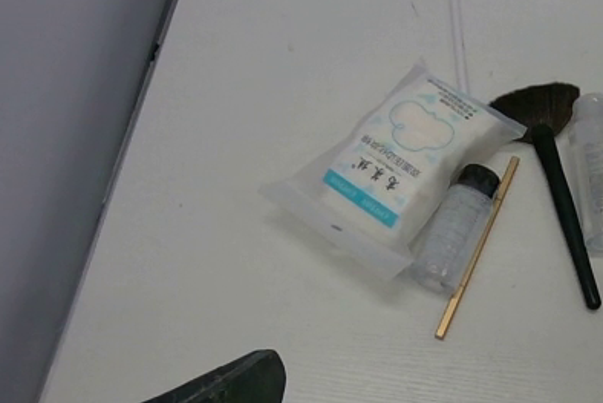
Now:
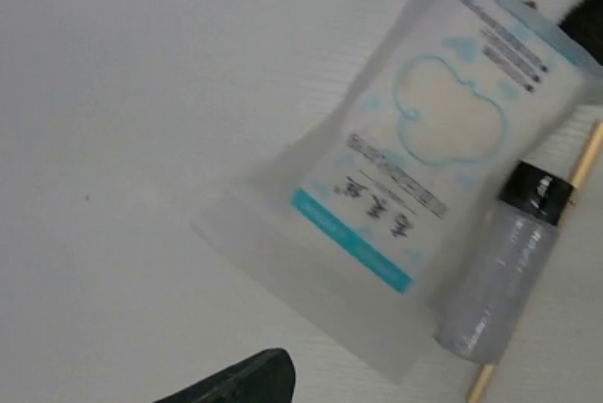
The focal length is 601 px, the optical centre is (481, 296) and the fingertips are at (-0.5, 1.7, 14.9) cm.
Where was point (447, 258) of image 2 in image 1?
[421, 209]
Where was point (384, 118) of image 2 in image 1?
[384, 128]
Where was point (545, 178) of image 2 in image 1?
[480, 168]
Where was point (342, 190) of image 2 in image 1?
[356, 166]
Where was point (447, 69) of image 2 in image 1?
[420, 106]
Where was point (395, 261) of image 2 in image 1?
[387, 205]
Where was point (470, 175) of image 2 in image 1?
[433, 155]
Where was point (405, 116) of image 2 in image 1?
[395, 127]
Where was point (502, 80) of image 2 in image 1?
[451, 113]
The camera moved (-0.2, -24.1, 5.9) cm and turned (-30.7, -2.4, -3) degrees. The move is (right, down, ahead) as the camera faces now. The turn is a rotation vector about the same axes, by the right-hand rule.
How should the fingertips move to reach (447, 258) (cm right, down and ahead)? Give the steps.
Match in image 1: (421, 209)
Lens distortion: small
With the camera's turn undone = (421, 209) rotated by (30.7, 2.4, 3) degrees = (450, -192)
Shift in y = -192 - 258 = -450 px
Pixels from centre = -192 - 296 = -488 px
Depth = (focal length * move down - pixels from centre * move ahead) / shift = (601 * (-24.1) - (-488) * 5.9) / (-450) = (-14484.1 - (-2879.2)) / (-450) = -11604.9 / (-450) = 25.8 cm
Right of the camera = (x - centre x) * depth / focal length = (447 - 481) * 25.8 / 601 = -1.5 cm
Down from the camera = (y - centre y) * depth / focal length = (258 - 296) * 25.8 / 601 = -1.6 cm
From the fingertips = (right, down, depth) - fingertips = (-1.5, -1.6, 25.8) - (-0.5, 1.7, 14.9) = (-1.0, -3.3, 10.9) cm
Between the fingers? no
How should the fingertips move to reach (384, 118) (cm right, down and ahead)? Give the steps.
Match in image 1: (384, 128)
Lens distortion: small
With the camera's turn undone = (384, 128) rotated by (30.7, 2.4, 3) degrees = (400, -337)
Shift in y = -337 - 118 = -455 px
Pixels from centre = -337 - 296 = -633 px
Depth = (focal length * move down - pixels from centre * move ahead) / shift = (601 * (-24.1) - (-633) * 5.9) / (-455) = (-14484.1 - (-3734.7)) / (-455) = -10749.4 / (-455) = 23.6 cm
Right of the camera = (x - centre x) * depth / focal length = (384 - 481) * 23.6 / 601 = -3.8 cm
Down from the camera = (y - centre y) * depth / focal length = (118 - 296) * 23.6 / 601 = -7.0 cm
From the fingertips = (right, down, depth) - fingertips = (-3.8, -7.0, 23.6) - (-0.5, 1.7, 14.9) = (-3.3, -8.7, 8.7) cm
Between the fingers? no
